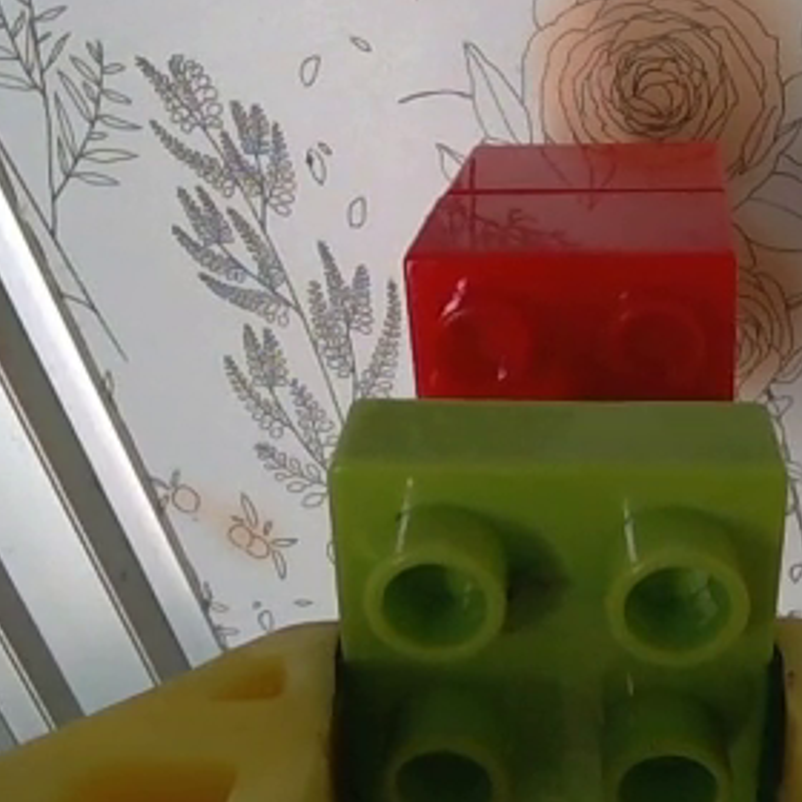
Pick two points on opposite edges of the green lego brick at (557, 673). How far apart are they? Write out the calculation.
Physical size ≈ 3.0 cm
Edge pixels: (345, 673), (766, 673)
Apparent size = 766 - 345 = 421 px
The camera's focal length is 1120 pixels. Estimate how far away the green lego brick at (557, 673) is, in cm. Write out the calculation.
Distance from the camera = focal length × physical size / apparent size = 1120 × 3.0 / 421 = 8.0 cm
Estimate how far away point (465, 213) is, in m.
0.12
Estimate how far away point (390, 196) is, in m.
0.19
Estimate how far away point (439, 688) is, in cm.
8.1
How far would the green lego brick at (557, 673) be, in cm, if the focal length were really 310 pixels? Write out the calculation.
Distance from the camera = focal length × physical size / apparent size = 310 × 3.0 / 421 = 2.2 cm
